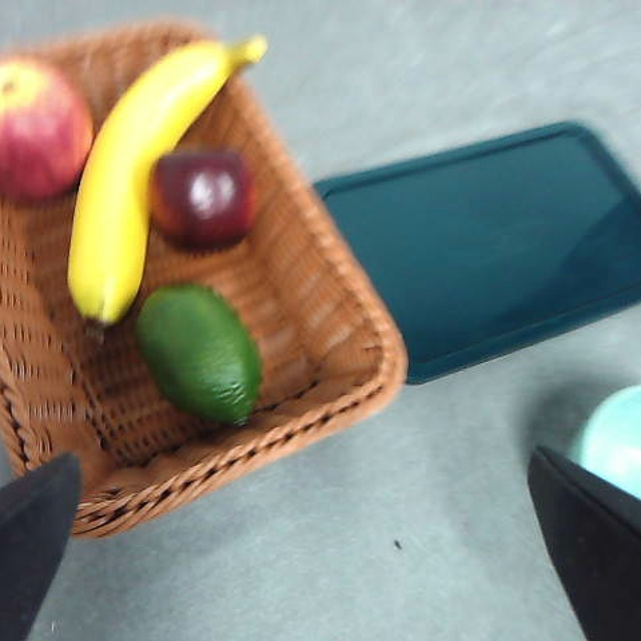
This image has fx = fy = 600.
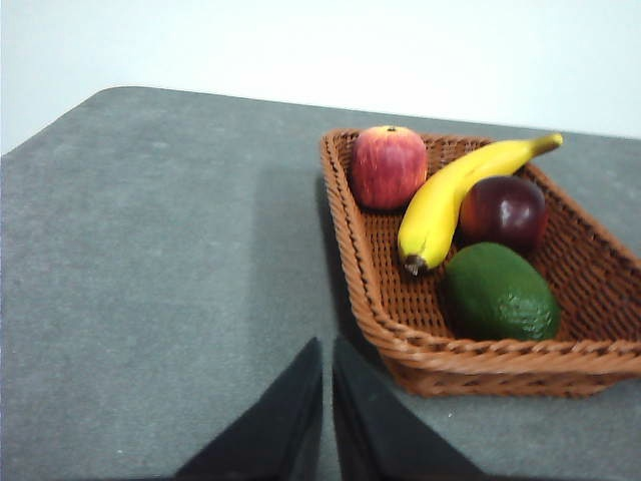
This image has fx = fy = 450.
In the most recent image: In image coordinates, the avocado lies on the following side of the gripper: right.
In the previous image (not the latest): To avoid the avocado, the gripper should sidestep right.
